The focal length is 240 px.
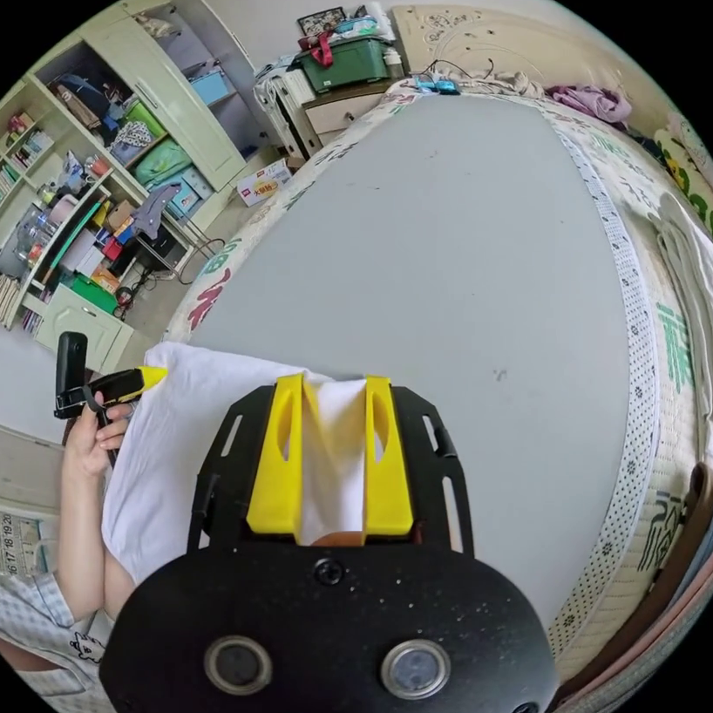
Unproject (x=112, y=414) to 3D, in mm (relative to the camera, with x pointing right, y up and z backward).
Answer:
(-307, -66, -204)

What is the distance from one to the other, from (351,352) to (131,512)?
0.998 ft

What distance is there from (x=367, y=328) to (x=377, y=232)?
0.459 ft

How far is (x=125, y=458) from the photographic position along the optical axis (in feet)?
0.639

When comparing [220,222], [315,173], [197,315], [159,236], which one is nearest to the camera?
[197,315]

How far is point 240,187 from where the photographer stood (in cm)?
150.1

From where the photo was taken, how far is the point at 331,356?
0.703 ft

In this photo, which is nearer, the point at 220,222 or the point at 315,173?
the point at 315,173

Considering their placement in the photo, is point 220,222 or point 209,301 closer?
point 209,301

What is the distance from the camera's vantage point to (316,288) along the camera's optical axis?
0.849 feet

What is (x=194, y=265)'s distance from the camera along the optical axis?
1.493 m

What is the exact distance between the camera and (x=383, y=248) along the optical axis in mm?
263

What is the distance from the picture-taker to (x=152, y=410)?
21.6cm

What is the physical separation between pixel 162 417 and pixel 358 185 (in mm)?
432

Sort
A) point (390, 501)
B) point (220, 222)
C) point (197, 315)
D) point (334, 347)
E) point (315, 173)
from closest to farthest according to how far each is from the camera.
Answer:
point (390, 501) → point (334, 347) → point (197, 315) → point (315, 173) → point (220, 222)

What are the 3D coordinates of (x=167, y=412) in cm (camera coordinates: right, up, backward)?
(-20.0, -5.6, -20.7)

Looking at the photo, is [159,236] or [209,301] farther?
[159,236]

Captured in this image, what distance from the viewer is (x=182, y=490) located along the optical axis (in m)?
0.168

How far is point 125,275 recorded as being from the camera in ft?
4.943

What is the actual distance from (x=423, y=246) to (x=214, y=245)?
1.821 meters

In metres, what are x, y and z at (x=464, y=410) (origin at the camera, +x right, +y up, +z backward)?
(0.080, -0.038, -0.169)

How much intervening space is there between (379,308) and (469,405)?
0.115 meters

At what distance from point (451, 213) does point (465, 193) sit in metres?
0.056
